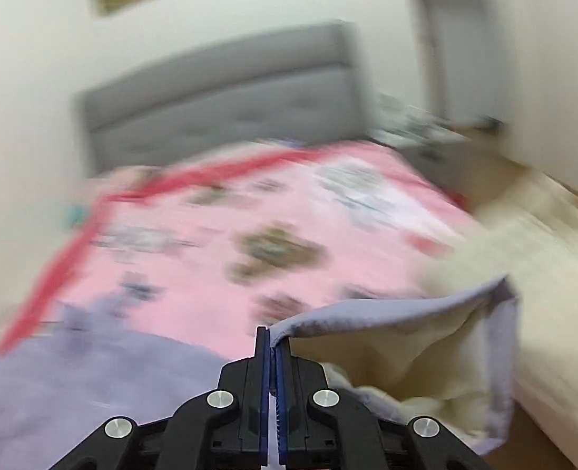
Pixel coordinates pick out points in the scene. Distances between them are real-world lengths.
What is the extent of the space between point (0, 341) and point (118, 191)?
0.86 m

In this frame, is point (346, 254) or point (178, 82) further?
point (178, 82)

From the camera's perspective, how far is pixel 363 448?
0.194ft

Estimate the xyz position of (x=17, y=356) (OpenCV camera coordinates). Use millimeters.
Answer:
(-482, 206, 401)

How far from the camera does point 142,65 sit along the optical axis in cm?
142.6

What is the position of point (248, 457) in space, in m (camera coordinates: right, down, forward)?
(-0.009, 0.052, 0.064)

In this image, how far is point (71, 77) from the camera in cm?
137.0

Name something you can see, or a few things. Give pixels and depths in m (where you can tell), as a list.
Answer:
- grey tufted headboard (217,92): 1.461 m
- lavender sleeve cuff (375,317)

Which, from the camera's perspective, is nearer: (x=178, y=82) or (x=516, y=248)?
(x=516, y=248)

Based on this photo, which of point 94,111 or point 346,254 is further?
point 94,111

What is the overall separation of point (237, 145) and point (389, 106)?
0.93 metres

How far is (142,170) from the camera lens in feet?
4.63

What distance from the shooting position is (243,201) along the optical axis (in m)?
0.98

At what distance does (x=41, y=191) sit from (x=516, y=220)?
1.53 m

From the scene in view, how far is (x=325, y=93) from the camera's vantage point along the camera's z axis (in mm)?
1490

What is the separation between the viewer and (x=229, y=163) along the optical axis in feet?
4.18

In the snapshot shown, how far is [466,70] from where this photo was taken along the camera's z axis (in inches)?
111.77

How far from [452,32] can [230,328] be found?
3687mm
